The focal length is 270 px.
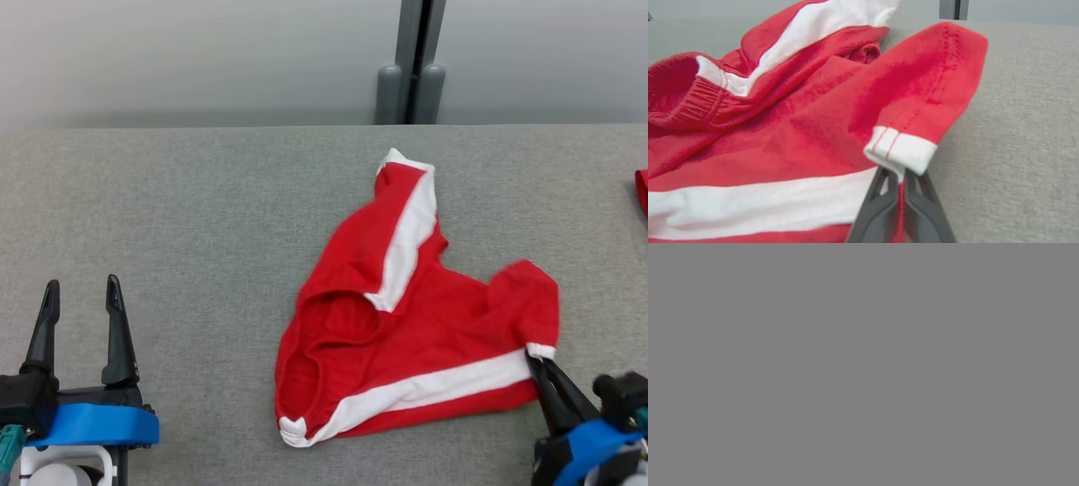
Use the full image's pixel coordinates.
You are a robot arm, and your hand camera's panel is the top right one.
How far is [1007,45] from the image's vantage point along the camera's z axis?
0.25m

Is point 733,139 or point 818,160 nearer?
point 818,160

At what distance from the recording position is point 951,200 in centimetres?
12.7

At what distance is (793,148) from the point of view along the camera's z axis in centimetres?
15.3

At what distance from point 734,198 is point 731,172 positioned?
0.02m

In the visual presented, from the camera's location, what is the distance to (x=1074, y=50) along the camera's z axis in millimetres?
225

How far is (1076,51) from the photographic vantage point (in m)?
0.22

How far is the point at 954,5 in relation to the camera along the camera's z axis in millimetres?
582

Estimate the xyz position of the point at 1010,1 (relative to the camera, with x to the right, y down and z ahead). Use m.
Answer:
(0.302, -0.250, 0.522)

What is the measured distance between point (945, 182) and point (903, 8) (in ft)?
1.88

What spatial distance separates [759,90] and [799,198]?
0.300 ft

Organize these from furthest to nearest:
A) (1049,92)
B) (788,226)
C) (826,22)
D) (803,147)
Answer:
1. (826,22)
2. (1049,92)
3. (803,147)
4. (788,226)

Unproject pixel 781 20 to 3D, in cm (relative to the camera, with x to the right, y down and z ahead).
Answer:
(-6.3, -7.9, 22.5)

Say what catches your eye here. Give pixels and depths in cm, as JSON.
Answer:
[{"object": "garment", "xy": [776, 132], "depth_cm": 16.1}]

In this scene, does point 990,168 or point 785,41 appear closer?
point 990,168

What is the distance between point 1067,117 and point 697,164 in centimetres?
23.2

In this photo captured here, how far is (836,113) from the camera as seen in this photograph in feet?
0.46

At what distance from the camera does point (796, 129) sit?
156 mm
